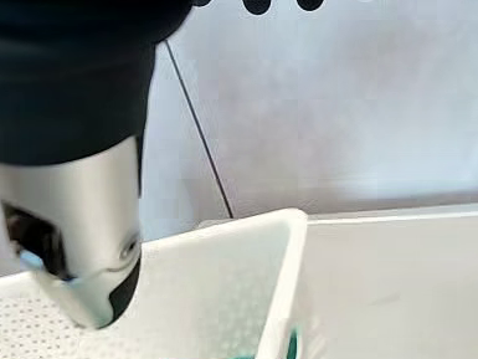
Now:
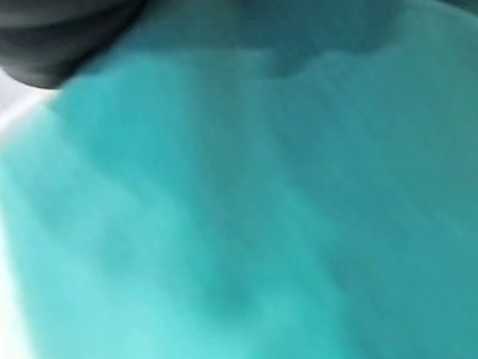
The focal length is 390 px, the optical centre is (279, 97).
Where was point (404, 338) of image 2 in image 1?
out of view
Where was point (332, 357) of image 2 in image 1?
out of view
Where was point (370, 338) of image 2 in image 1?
out of view
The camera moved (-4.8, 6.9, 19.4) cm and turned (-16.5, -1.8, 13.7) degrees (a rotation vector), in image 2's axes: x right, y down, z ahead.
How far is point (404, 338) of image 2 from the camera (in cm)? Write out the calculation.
In image 1: out of view, so can't triangulate
Depth ≈ 6.4 cm
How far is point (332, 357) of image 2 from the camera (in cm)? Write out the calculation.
In image 1: out of view, so can't triangulate
Depth ≈ 6.6 cm
